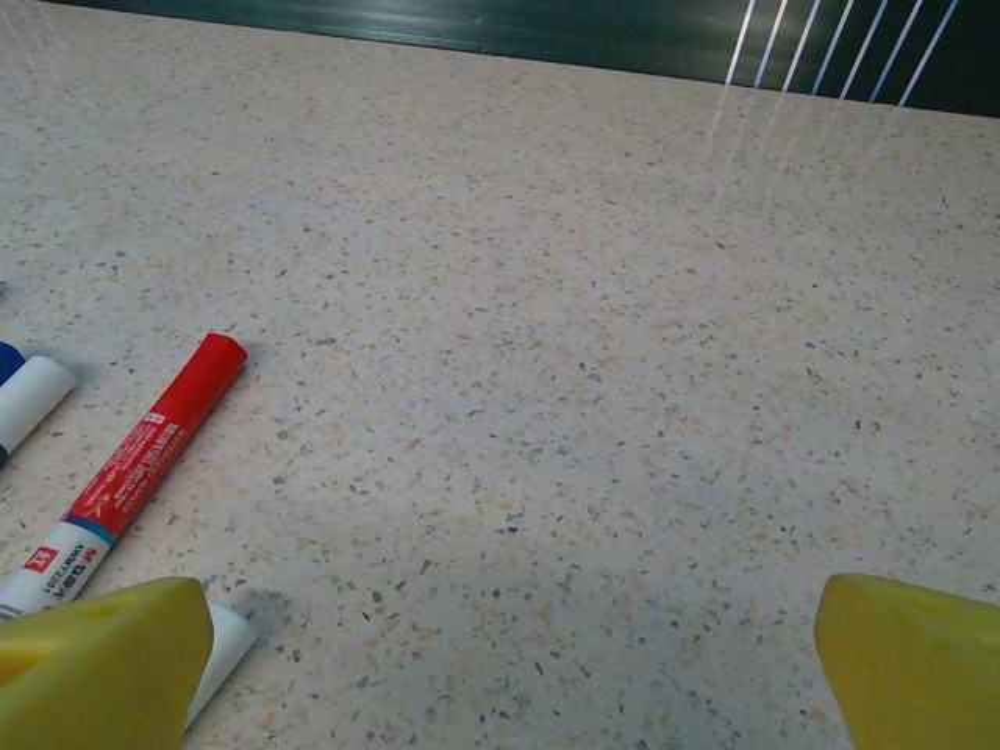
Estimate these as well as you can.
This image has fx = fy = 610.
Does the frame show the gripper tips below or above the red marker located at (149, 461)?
below
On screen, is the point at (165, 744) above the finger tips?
no
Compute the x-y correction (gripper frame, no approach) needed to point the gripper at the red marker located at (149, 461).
left by 10.7 centimetres, down by 2.9 centimetres
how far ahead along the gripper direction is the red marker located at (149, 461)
about 8.3 centimetres
